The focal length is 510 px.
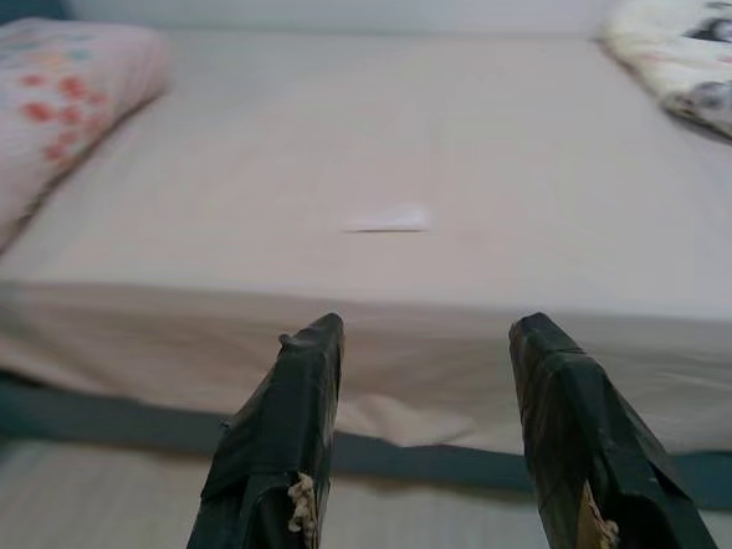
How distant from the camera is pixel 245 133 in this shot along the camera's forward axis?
32.16 inches

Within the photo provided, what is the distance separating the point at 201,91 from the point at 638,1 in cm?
87.9

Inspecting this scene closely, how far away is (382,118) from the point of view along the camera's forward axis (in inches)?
32.63

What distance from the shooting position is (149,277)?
577 mm

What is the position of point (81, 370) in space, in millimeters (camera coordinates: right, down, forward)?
(-369, 125, 663)

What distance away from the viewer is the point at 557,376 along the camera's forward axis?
0.077m

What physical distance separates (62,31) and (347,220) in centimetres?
60.7

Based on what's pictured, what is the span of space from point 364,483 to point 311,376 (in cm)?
80.8

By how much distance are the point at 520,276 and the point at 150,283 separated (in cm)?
40.9

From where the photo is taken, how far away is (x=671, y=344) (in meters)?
0.503

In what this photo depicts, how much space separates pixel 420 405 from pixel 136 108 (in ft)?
2.322

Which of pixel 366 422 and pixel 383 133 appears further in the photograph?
pixel 383 133

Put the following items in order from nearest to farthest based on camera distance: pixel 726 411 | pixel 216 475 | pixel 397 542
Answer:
1. pixel 216 475
2. pixel 726 411
3. pixel 397 542

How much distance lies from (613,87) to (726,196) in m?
0.343

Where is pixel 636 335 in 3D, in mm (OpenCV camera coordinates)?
(274, 62, 505)

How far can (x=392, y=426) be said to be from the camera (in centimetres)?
62.8

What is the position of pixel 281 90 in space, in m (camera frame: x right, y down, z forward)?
(-0.154, -0.337, 0.924)

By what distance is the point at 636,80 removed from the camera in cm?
89.2

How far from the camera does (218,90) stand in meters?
0.943

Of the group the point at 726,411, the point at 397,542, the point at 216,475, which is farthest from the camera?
the point at 397,542

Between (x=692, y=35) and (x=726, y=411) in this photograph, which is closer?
(x=726, y=411)

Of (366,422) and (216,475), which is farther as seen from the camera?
(366,422)

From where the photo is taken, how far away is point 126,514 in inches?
31.93
